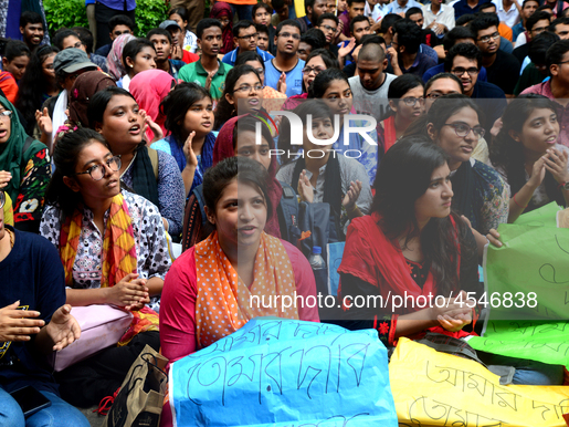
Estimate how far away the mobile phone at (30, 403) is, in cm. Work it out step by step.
Edges: (23, 413), (50, 400)
True span across the line of sight: about 11.1 cm
Span in pixels = sqrt((50 - 23)^2 + (413 - 400)^2) = 30 px
Focal length: about 570 px
Depth = focal length * true span / span in pixels = 570 * 11.1 / 30 = 210.9 cm
